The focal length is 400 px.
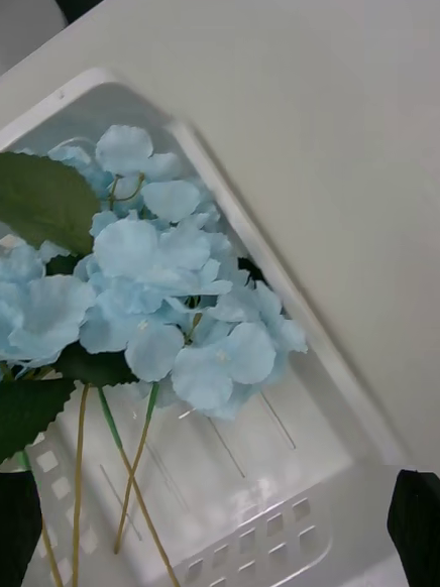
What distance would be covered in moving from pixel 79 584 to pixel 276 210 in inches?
13.46

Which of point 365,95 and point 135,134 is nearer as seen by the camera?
point 135,134

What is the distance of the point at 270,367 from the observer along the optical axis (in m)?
0.238

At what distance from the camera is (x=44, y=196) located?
0.835ft

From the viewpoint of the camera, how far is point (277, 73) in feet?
1.223

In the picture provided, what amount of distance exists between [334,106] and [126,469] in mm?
381

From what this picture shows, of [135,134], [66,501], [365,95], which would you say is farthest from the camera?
[365,95]

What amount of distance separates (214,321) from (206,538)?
217mm

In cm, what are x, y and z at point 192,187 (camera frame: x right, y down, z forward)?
(-2.1, -8.0, 29.5)

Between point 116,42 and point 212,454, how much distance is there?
41.3cm

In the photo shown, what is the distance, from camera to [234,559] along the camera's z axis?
303 mm

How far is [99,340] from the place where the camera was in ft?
0.721

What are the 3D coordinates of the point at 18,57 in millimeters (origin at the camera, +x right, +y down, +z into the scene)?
(-640, -751, 1229)

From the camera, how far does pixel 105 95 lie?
10.91 inches

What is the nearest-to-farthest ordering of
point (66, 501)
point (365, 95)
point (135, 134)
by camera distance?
point (135, 134), point (66, 501), point (365, 95)

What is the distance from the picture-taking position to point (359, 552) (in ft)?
0.785

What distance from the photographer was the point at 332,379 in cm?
30.6

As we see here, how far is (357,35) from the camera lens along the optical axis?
14.35 inches

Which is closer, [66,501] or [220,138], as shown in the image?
[66,501]

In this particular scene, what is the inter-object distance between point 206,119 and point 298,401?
276 millimetres

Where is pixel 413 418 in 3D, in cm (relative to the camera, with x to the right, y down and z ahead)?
(16.4, 10.6, 33.6)

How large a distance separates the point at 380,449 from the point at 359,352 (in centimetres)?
8.1
